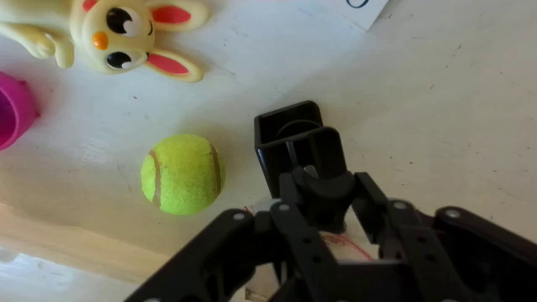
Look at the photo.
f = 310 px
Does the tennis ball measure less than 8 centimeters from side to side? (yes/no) Yes.
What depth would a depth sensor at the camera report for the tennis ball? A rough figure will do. 21 centimeters.
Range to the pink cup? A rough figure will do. 22 centimeters.
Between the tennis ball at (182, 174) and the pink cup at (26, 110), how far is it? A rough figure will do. 13 centimeters.
